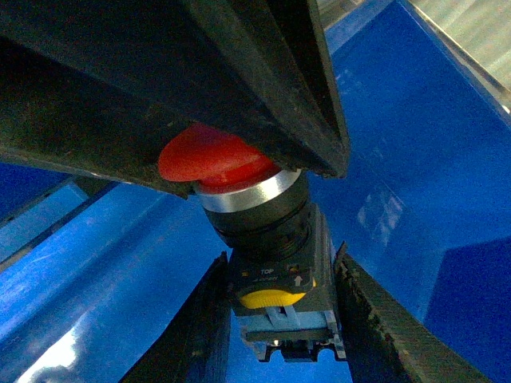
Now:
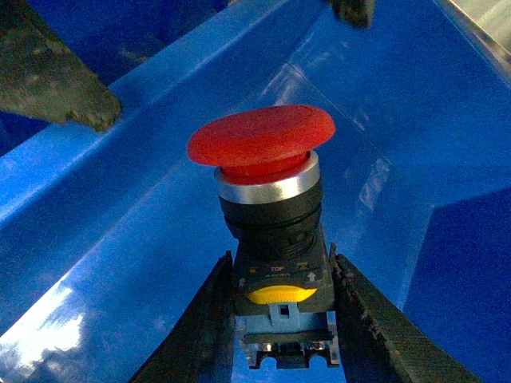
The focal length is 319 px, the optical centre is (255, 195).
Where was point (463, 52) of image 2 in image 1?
[476, 105]
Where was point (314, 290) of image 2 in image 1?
moved
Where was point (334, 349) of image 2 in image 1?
on the gripper
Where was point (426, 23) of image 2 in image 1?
[442, 78]
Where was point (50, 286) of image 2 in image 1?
[79, 313]
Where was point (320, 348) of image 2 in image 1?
on the gripper
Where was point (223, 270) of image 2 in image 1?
on the gripper
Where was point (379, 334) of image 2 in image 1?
on the gripper
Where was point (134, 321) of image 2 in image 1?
hidden
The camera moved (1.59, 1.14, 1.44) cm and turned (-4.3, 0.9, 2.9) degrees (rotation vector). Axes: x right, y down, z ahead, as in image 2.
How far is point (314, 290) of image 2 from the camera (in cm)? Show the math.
Same point in image 1: it moved, so can't triangulate
Estimated depth ≈ 8.2 cm
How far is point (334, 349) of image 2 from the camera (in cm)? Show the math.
Same point in image 1: it moves with the camera, so can't triangulate
Estimated depth ≈ 9.2 cm
